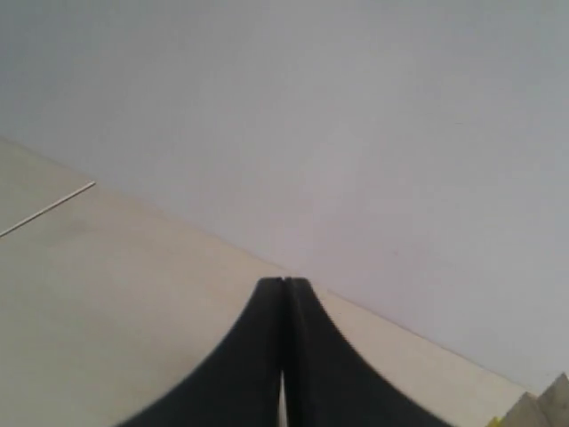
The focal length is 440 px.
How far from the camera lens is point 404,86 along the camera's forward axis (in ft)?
2.054

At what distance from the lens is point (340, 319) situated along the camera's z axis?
2.345 ft

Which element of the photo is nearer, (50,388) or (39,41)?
(50,388)

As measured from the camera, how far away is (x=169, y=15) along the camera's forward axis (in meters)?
0.656

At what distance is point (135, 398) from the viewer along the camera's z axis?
0.456 meters

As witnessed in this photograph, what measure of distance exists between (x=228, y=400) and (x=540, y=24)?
65.3 cm

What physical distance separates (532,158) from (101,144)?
68.0cm

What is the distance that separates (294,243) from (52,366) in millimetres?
405

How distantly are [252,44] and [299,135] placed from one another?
0.151m

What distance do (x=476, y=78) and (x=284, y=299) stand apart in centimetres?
59.6

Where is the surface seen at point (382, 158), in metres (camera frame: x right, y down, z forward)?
(0.153, -0.053, 0.669)

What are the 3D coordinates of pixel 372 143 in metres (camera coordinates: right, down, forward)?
(0.137, -0.076, 0.663)

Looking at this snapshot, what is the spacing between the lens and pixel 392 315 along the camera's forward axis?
0.761m

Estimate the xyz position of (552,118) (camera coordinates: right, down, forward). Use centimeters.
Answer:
(36.7, -10.2, 60.2)

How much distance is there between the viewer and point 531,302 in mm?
701

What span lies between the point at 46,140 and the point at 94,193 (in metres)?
0.136

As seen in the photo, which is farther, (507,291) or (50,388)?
(507,291)

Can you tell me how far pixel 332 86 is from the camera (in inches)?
25.44

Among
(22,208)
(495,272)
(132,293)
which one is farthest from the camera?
(495,272)

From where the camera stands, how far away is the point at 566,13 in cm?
55.4

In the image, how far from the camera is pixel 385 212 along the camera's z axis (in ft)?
2.291

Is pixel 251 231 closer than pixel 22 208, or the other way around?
pixel 22 208

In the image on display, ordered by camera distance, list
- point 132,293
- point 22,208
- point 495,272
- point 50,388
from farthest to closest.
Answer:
1. point 495,272
2. point 22,208
3. point 132,293
4. point 50,388
